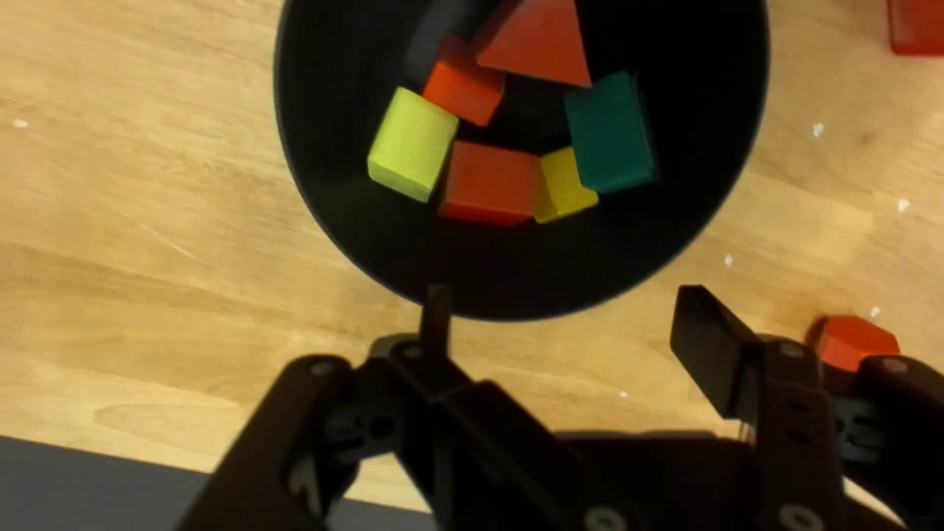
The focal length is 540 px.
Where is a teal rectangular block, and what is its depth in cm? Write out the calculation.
Position in the image: (605, 108)
Opposite edges: (597, 80), (622, 189)
Size in the image = √((622 − 597)² + (189 − 80)²) = 112 px
Actual size ≈ 4.4 cm
Depth = focal length × actual size / size in the image = 540 × 4.4 / 112 = 21.2 cm
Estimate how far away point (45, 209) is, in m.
0.267
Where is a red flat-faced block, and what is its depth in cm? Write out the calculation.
Position in the image: (490, 196)
Opposite edges: (447, 177), (536, 194)
Size in the image = √((536 − 447)² + (194 − 177)²) = 91 px
Actual size ≈ 3.8 cm
Depth = focal length × actual size / size in the image = 540 × 3.8 / 91 = 22.5 cm
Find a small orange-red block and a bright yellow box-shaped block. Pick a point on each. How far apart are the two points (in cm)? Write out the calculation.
Small orange-red block: pixel (463, 89), depth ≈ 21.1 cm
Bright yellow box-shaped block: pixel (417, 126), depth ≈ 22.0 cm
Gap across the image ≈ 2.2 cm
Depth gap = 22.0 − 21.1 = 0.9 cm
Distance = √(gap across the image² + depth gap²) = √(2.2² + 0.9²) = 2.4 cm
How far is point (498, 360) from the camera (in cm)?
32.9
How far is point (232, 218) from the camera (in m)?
0.274
